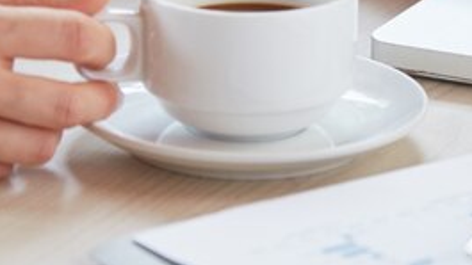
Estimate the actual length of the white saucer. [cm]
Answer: ~13.8cm
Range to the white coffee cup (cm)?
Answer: ~101.0cm
